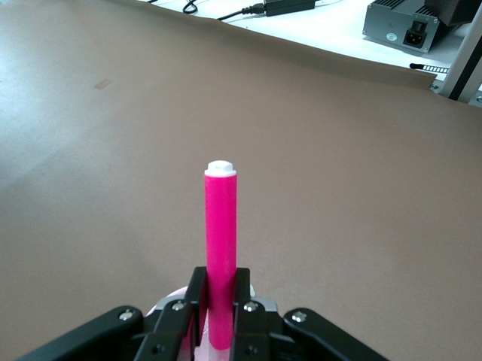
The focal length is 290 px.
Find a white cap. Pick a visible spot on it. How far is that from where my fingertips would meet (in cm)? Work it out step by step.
Where the fingertips would meet: pixel (223, 287), depth ≈ 16.4 cm
White cap: pixel (218, 168), depth ≈ 13.2 cm
Ahead = object depth − fingertip depth = 13.2 − 16.4 = -3.2 cm
Right of the fingertips ≈ 0.0 cm
Down from the fingertips ≈ -6.6 cm
Straight-line distance = √(ahead² + right² + down²) = √((-3.2)² + 0.0² + (-6.6)²) = 7.3 cm
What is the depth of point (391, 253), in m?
0.282
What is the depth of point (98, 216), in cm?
35.7
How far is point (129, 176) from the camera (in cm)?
39.3
